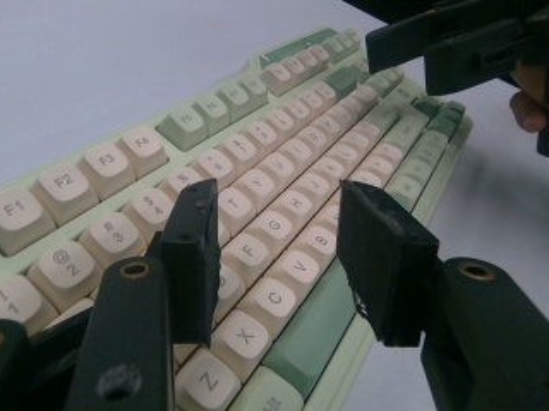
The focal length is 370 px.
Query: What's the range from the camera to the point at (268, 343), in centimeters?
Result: 12.3 centimeters
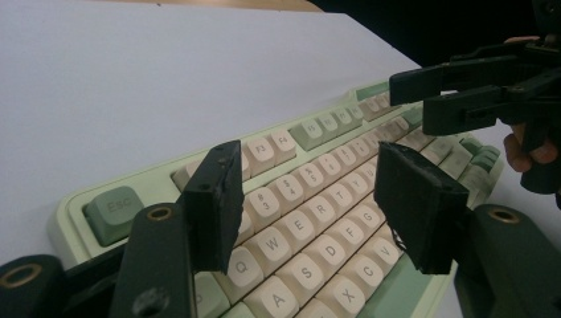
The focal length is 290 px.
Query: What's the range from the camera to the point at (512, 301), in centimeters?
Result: 4.5 centimeters
